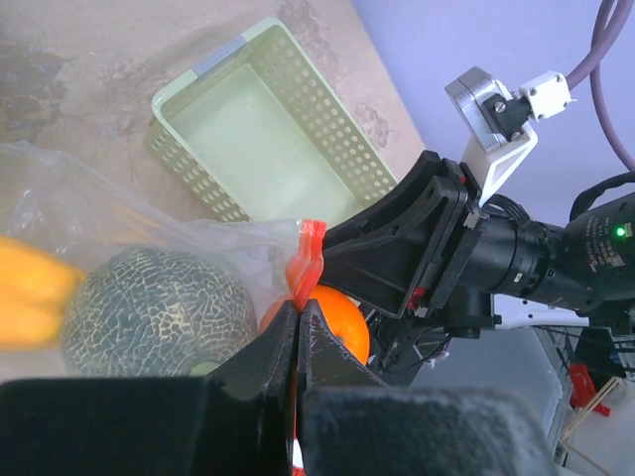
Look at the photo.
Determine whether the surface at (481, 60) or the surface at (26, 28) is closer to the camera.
The surface at (26, 28)
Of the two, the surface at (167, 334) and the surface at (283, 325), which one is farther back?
The surface at (167, 334)
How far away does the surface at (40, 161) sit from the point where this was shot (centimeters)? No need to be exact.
35 centimetres
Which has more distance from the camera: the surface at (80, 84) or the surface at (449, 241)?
The surface at (80, 84)
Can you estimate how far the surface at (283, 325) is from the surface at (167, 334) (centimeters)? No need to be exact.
13 centimetres
